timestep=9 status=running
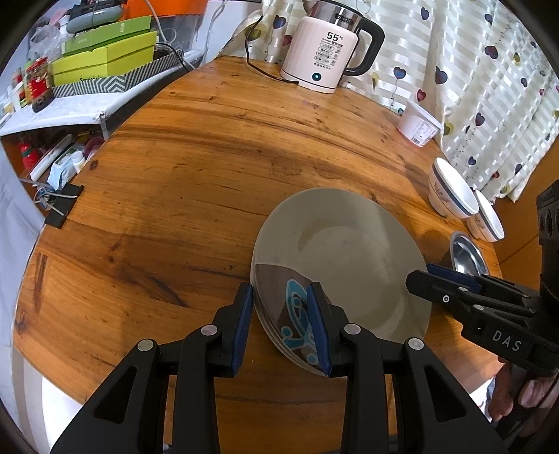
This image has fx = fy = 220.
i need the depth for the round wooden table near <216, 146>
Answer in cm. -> 21.6 cm
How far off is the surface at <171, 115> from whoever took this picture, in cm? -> 23.1 cm
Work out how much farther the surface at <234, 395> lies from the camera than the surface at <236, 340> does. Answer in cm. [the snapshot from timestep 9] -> 3.3 cm
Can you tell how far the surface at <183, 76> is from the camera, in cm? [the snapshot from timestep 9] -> 31.2 cm
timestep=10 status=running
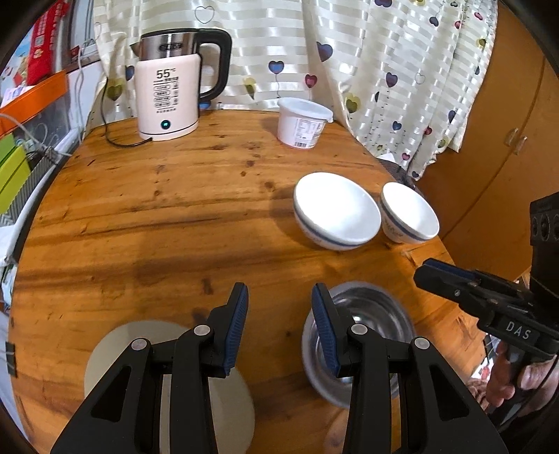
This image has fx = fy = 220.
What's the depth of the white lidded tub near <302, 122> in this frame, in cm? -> 37.5 cm
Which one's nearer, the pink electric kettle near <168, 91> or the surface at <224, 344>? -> the surface at <224, 344>
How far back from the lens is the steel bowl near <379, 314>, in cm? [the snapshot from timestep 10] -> 20.8 cm
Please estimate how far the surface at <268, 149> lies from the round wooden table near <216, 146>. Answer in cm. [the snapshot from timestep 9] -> 6.0 cm
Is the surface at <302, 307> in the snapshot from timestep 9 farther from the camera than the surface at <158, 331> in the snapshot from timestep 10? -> no
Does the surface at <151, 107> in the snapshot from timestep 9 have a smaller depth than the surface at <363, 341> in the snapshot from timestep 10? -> no
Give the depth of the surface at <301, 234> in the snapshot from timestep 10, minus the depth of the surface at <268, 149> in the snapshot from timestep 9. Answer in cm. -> 4.8 cm
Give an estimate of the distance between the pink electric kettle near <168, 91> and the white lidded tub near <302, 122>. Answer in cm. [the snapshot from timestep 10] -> 27.0 cm
